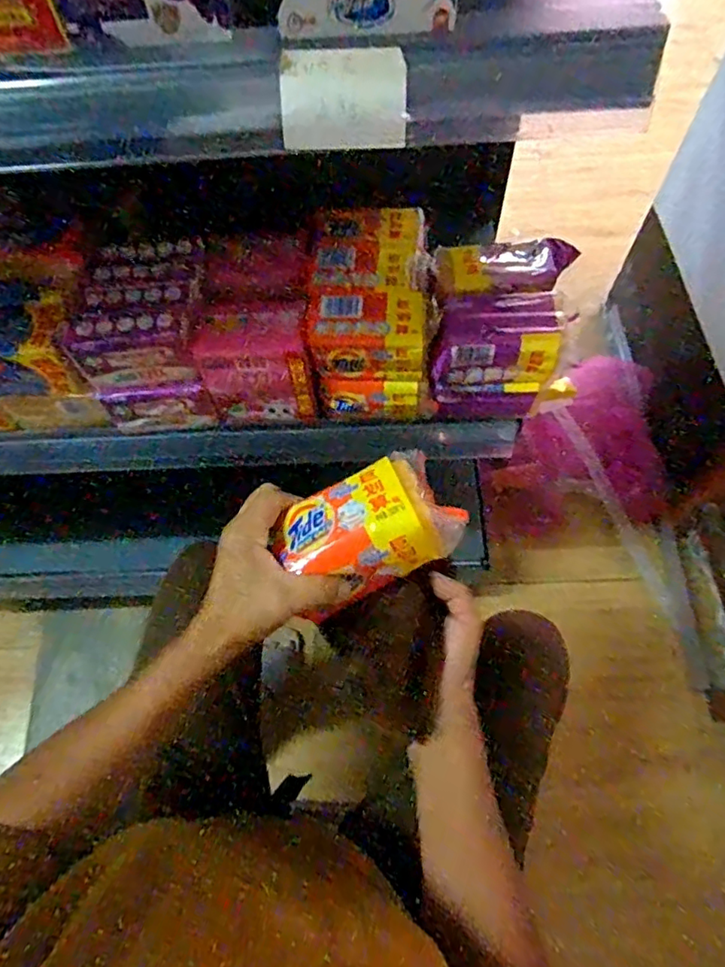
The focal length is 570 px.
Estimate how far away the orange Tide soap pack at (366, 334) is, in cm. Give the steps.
Opposite edges: (305, 333), (428, 333)
Real size ~ 12.1 cm
Size in the image = 428 - 305 = 123 px
Distance from the camera = focal length * real size / size in the image = 570 * 12.1 / 123 = 56.1 cm
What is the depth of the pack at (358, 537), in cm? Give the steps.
Opposite edges: (282, 567), (432, 492)
Real size ~ 11.7 cm
Size in the image = sqrt((432 - 282)**2 + (567 - 492)**2) = 168 px
Distance from the camera = focal length * real size / size in the image = 570 * 11.7 / 168 = 39.7 cm
